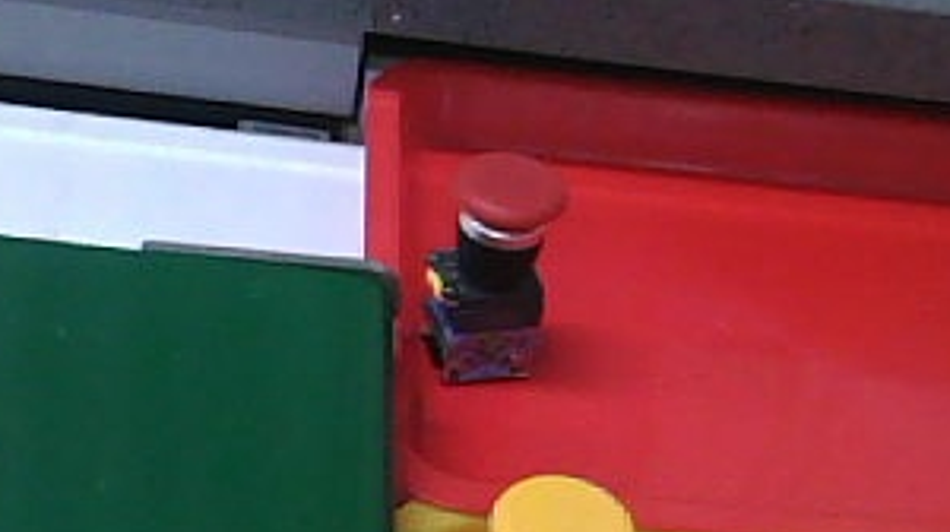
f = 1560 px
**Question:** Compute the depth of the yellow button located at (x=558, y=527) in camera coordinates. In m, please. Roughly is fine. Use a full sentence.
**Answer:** The estimated depth of the yellow button located at (x=558, y=527) from the camera is 0.40 metres.

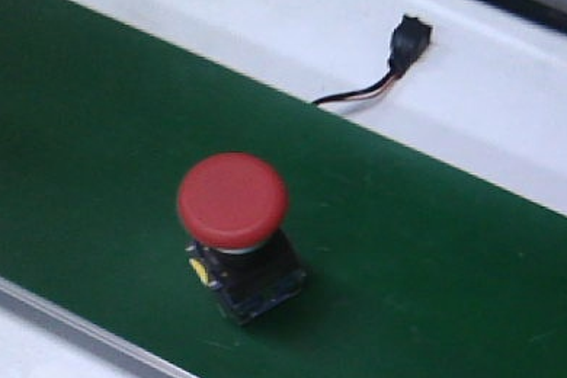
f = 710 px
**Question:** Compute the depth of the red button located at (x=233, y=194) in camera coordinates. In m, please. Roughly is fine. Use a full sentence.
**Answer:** The estimated depth of the red button located at (x=233, y=194) from the camera is 0.23 metres.

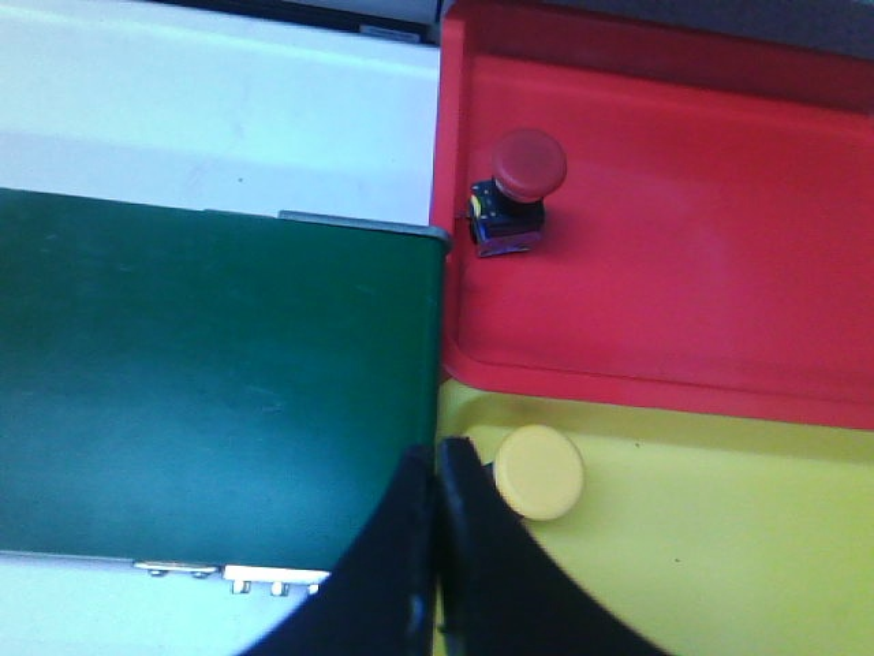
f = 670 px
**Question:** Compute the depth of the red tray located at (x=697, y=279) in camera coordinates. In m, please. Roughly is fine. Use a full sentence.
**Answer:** The estimated depth of the red tray located at (x=697, y=279) from the camera is 0.40 metres.

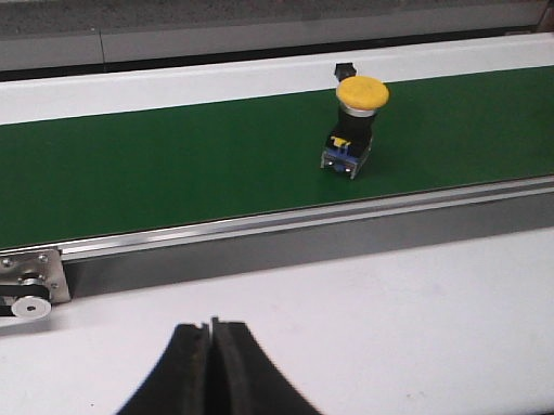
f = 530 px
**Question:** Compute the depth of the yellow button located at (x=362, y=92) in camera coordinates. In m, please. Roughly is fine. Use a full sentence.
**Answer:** The estimated depth of the yellow button located at (x=362, y=92) from the camera is 0.39 metres.

